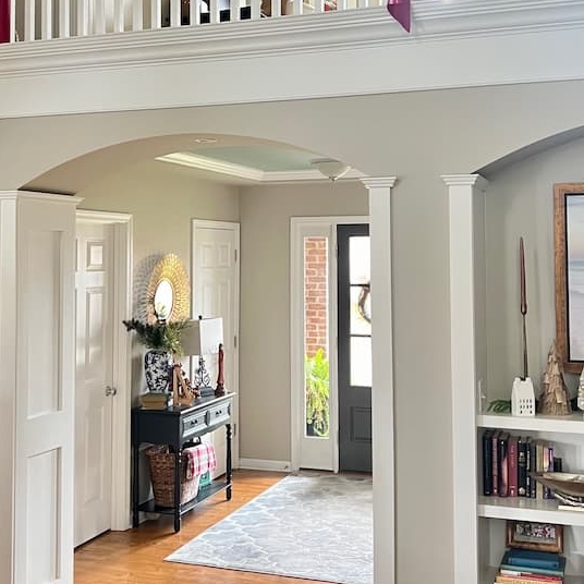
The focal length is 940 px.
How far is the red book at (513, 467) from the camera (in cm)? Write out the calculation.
Edges: (512, 438), (512, 497)
Actual size ≈ 22.2 cm
Size in pixels = 497 - 438 = 59 px
Distance = focal length × actual size / size in pixels = 940 × 22.2 / 59 = 353.7 cm
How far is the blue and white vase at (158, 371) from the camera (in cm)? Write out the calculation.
Edges: (158, 350), (158, 393)
Actual size ≈ 28.3 cm
Size in pixels = 393 - 350 = 43 px
Distance = focal length × actual size / size in pixels = 940 × 28.3 / 43 = 618.7 cm
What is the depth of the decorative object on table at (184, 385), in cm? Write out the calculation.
Edges: (179, 363), (182, 406)
Actual size ≈ 28.3 cm
Size in pixels = √((182 - 179)² + (406 - 363)²) = 43 px
Distance = focal length × actual size / size in pixels = 940 × 28.3 / 43 = 618.7 cm
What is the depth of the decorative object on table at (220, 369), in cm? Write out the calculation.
Edges: (222, 345), (219, 396)
Actual size ≈ 36.6 cm
Size in pixels = √((222 - 219)² + (396 - 345)²) = 51 px
Distance = focal length × actual size / size in pixels = 940 × 36.6 / 51 = 674.6 cm
